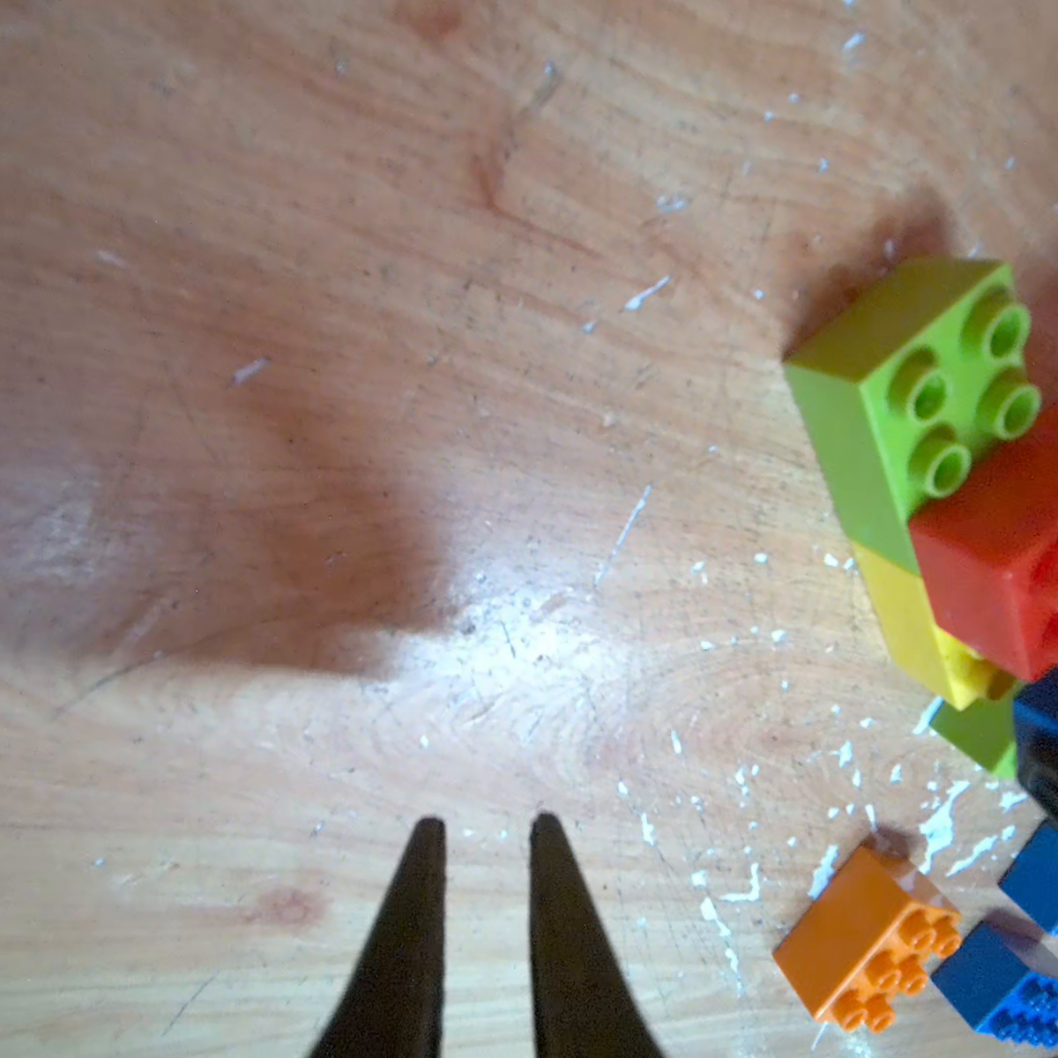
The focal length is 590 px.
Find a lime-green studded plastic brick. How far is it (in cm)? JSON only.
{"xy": [909, 383], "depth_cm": 10.2}
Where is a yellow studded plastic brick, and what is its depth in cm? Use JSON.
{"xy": [927, 651], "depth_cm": 14.2}
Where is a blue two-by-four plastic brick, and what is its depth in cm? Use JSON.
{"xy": [1002, 979], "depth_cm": 22.6}
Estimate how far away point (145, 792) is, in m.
0.110
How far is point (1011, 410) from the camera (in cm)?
11.2
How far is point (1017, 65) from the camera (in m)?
0.109
